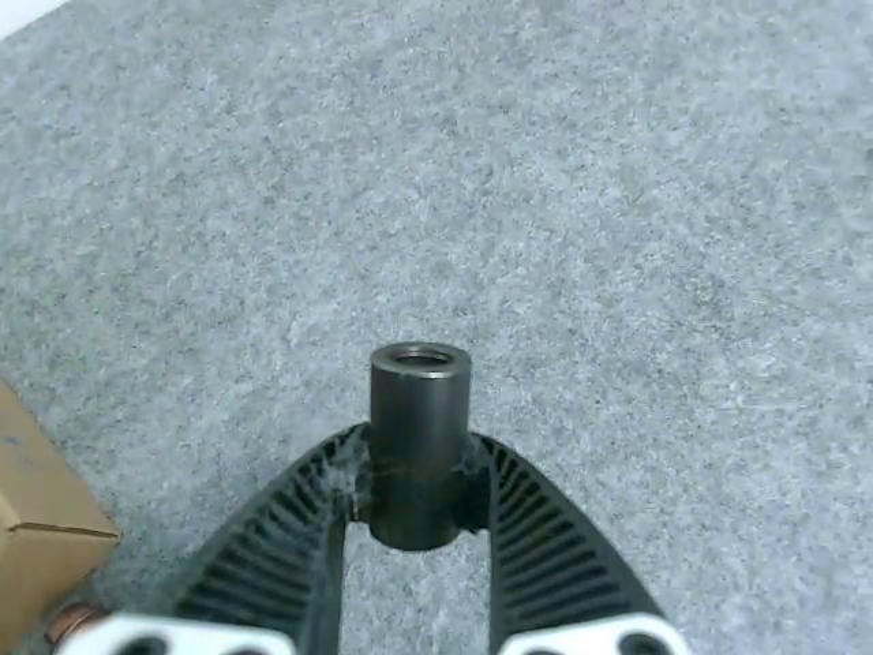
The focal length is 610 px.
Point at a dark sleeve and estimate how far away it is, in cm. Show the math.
Location: (419, 388)
Edge pixels: (417, 550), (421, 343)
Apparent span = √((421 − 417)² + (550 − 343)²) = 207 px
Physical span ≈ 3.8 cm
Distance from the camera = focal length × physical span ÷ apparent span = 610 × 3.8 ÷ 207 = 11.2 cm
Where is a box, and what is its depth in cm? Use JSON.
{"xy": [34, 526], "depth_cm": 19.2}
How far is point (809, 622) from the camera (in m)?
0.19
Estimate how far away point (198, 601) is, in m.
0.08
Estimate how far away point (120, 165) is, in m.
0.30
